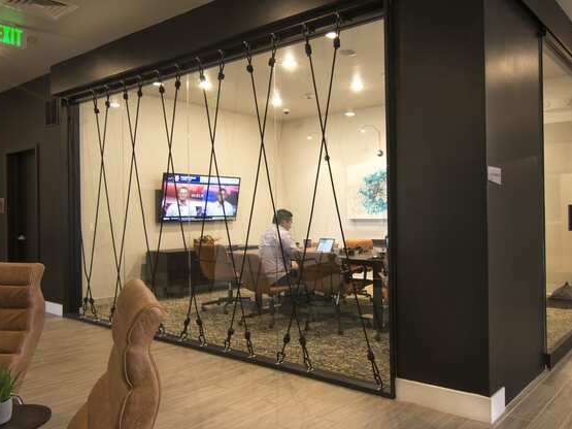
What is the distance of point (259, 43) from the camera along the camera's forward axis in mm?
3967

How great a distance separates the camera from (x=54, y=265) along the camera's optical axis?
6.04 metres

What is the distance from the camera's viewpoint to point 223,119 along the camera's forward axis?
435 centimetres

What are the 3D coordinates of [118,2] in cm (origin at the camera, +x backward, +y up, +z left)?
(-417, 177, 140)

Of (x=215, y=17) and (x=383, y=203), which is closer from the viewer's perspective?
(x=383, y=203)

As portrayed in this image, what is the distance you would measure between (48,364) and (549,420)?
3.65 m

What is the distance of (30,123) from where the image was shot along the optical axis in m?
6.53

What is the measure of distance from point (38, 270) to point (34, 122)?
427 centimetres

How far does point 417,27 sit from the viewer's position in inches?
118

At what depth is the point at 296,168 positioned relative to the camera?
12.5ft

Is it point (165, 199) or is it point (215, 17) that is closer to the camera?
point (215, 17)

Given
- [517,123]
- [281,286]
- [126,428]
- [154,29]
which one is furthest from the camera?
[154,29]

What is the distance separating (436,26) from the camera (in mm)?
2928

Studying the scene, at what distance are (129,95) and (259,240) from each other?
7.74ft

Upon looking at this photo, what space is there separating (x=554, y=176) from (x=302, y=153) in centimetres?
207

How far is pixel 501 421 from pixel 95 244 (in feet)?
15.1

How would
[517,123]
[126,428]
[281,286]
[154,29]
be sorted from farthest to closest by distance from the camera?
[154,29] → [281,286] → [517,123] → [126,428]

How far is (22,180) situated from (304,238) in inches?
199

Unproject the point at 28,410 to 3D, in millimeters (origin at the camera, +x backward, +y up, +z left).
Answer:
(-1871, -733, 961)

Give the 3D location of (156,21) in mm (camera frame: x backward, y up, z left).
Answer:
(-4566, 1770, 1188)

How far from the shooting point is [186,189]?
15.7 feet

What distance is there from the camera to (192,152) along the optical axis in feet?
15.2

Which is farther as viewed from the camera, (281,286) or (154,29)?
(154,29)
